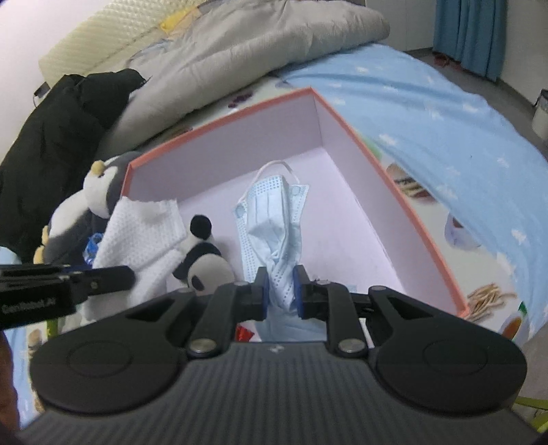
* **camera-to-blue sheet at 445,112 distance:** 399 mm
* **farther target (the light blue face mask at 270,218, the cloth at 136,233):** the cloth
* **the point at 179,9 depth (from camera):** 1181 mm
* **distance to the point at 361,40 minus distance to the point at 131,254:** 449 mm
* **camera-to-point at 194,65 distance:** 503 mm
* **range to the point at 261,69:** 567 mm
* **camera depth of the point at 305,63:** 620 mm
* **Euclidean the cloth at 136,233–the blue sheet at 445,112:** 543 mm
